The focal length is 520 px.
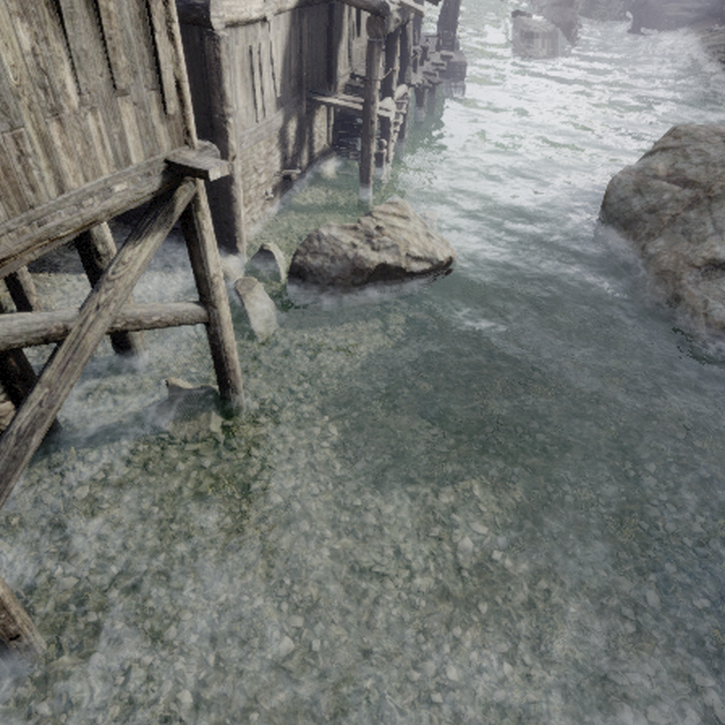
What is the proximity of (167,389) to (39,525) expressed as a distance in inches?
125

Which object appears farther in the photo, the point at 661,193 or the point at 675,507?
the point at 661,193

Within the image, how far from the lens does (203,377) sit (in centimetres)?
997

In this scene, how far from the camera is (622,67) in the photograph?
1442 inches

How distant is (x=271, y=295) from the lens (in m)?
12.3

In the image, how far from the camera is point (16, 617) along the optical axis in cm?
544

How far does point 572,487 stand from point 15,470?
812 centimetres

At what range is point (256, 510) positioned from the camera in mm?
7918

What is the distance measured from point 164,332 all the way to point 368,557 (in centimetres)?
640

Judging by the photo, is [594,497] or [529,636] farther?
[594,497]

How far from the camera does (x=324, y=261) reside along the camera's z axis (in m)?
11.6

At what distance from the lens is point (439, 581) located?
24.1 ft

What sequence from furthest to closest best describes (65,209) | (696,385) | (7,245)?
(696,385)
(65,209)
(7,245)

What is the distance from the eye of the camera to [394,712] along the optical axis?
5.99 metres

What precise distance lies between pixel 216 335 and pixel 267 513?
2.95 metres

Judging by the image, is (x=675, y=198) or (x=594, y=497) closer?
(x=594, y=497)

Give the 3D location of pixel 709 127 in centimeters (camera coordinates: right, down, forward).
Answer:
(1016, -687, 1610)

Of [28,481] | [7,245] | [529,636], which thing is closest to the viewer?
[7,245]

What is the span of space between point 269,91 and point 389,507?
10870 mm

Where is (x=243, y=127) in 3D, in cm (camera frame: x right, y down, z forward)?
(-286, -554, 1245)

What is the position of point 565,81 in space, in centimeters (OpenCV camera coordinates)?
(1228, -1702, 3314)

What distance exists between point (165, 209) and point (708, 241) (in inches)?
489

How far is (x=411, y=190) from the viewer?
18207mm
